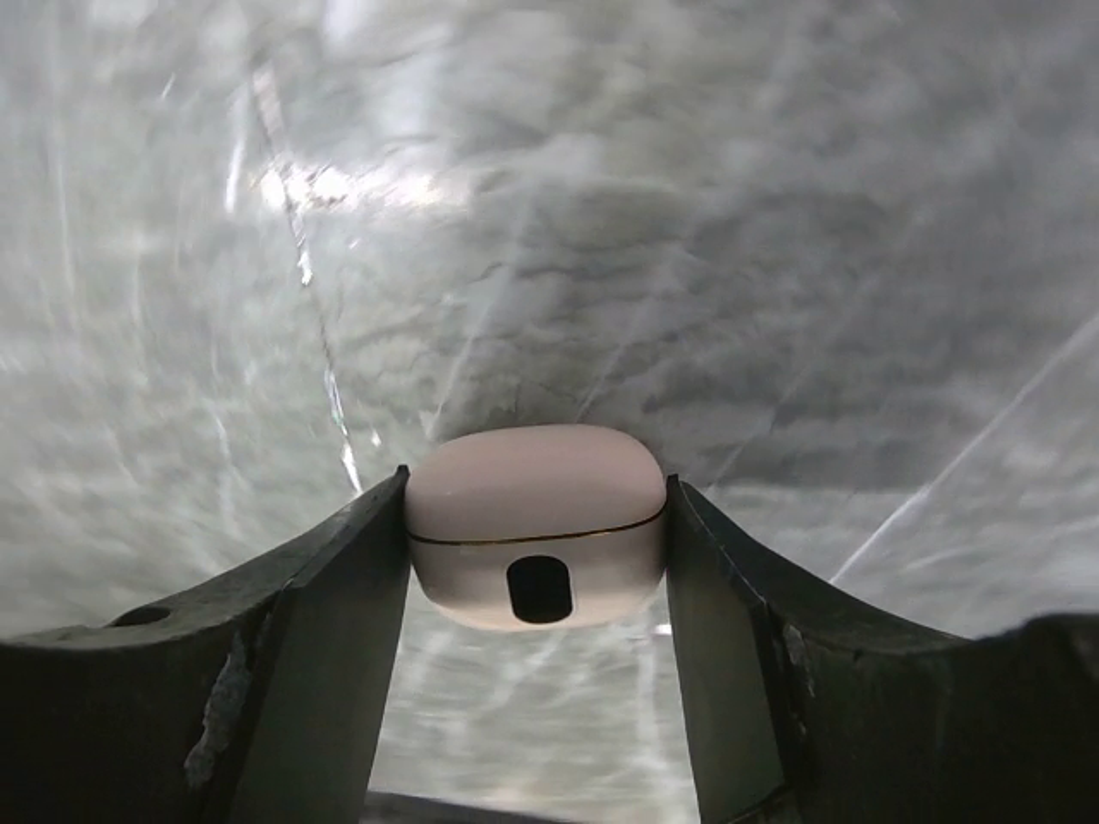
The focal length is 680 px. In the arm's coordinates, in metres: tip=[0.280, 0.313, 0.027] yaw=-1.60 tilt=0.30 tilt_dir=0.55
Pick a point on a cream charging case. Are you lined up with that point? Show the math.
Cream charging case: at (536, 522)
Spot straight below the gripper: (537, 492)
Offset right in the image ≈ 0.004 m
Offset up in the image ≈ 0.009 m (as if seen from straight overhead; perspective puts the point's pixel below the landing spot)
Image right, in the arm's axes = (cos(yaw), sin(yaw)) = (cos(-1.60), sin(-1.60)) = (-0.029, -1.000)
Image up, in the arm's axes = (-sin(yaw), cos(yaw)) = (1.000, -0.029)
Move = offset right · image right + offset up · image up = 0.004 · (-0.029, -1.000) + 0.009 · (1.000, -0.029) = (0.009, -0.004) m
Goal = tip + move = (0.280, 0.313) + (0.009, -0.004) = (0.289, 0.309) m
Length of the move = √(0.009² + (-0.004)²) = 0.010 m
Lined up (within 0.02 m)? 0.010 < 0.02, so yes
